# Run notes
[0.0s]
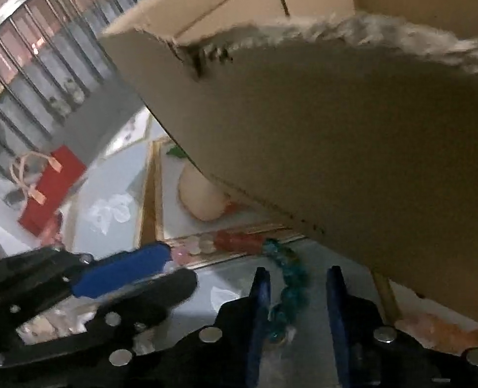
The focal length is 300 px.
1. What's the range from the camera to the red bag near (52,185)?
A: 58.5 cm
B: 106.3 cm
B
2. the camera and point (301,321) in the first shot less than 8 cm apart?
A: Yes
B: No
B
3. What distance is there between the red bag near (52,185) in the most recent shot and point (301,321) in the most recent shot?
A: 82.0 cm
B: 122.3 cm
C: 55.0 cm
B
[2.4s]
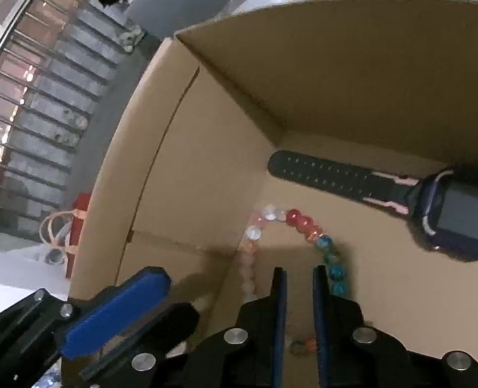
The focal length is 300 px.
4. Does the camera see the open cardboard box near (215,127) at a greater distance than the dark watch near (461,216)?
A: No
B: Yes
B
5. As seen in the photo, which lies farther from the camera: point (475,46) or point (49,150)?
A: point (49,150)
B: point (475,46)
A
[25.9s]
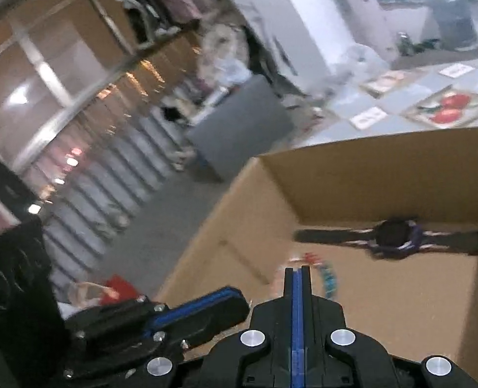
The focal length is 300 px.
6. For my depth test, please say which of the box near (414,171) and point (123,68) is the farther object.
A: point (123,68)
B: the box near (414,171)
A
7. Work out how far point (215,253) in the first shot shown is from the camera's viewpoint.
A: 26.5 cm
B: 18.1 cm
B
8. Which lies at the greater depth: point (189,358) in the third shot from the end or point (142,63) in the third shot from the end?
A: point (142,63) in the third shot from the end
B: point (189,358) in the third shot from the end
A
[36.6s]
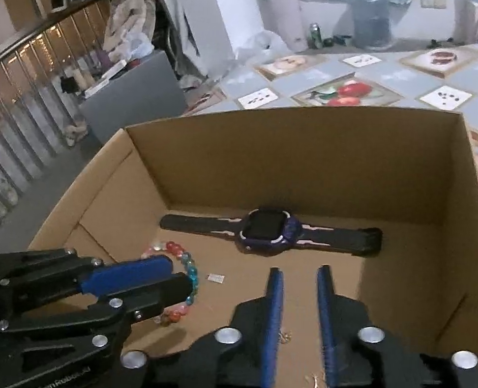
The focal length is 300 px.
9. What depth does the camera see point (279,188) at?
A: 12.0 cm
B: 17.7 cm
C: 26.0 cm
C
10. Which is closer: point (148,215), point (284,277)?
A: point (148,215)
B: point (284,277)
B
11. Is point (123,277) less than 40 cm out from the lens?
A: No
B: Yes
B
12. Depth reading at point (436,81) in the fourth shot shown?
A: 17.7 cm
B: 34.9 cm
B
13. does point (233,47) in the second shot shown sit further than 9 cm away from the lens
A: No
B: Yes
B
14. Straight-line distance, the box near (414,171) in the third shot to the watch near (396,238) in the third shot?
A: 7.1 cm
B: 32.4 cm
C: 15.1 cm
A
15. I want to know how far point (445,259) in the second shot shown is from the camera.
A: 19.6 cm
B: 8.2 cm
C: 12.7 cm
C
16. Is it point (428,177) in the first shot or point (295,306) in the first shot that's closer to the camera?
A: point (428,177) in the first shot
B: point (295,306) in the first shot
A
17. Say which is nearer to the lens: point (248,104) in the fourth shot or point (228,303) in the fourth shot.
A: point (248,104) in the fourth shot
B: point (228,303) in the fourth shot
B
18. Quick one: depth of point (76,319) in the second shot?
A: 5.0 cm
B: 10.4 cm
B
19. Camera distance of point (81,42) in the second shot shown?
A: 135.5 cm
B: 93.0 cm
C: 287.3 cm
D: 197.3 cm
D
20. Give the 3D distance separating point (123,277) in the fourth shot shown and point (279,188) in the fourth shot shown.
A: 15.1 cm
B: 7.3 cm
A
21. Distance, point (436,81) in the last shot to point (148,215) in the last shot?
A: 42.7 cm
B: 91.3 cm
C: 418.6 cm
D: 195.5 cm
A
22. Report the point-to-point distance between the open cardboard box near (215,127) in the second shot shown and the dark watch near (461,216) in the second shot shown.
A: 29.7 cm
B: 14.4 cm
B
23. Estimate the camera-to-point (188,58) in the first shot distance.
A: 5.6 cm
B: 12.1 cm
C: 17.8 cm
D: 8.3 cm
D
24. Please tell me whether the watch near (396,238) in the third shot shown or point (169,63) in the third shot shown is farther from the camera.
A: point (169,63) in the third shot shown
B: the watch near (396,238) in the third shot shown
A
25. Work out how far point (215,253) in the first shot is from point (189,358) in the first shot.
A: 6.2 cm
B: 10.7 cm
B
